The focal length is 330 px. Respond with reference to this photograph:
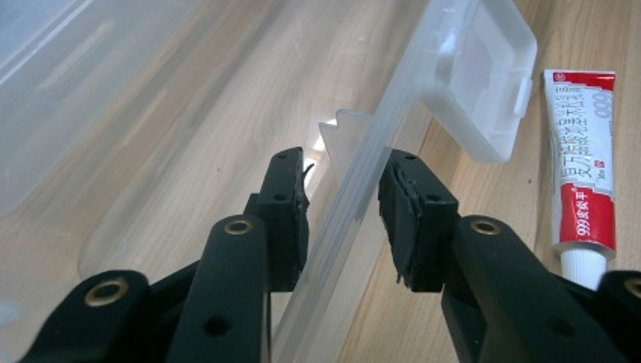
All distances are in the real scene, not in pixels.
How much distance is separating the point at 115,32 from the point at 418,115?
0.998 feet

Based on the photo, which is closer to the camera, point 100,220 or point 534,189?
point 534,189

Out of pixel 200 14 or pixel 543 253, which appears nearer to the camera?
pixel 543 253

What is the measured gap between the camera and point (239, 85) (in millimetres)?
250

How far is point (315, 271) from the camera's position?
86 millimetres

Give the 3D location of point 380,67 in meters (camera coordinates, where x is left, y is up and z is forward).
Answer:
(-0.042, 0.081, 0.232)

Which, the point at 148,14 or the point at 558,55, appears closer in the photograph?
the point at 558,55

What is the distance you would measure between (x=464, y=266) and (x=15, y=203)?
0.302 m

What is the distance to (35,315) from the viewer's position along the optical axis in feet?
0.625

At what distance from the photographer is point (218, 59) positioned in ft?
0.885

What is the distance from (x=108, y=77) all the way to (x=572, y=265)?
0.351 m

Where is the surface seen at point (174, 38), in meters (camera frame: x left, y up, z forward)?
(0.132, 0.130, 0.296)

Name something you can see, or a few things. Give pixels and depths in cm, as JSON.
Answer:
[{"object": "tube", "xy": [584, 165], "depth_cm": 15.2}]

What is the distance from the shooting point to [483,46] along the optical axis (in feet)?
0.430

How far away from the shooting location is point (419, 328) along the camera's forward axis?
149mm

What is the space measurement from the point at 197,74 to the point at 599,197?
271 mm

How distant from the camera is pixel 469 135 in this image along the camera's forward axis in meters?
0.114

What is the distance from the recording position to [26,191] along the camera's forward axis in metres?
0.239
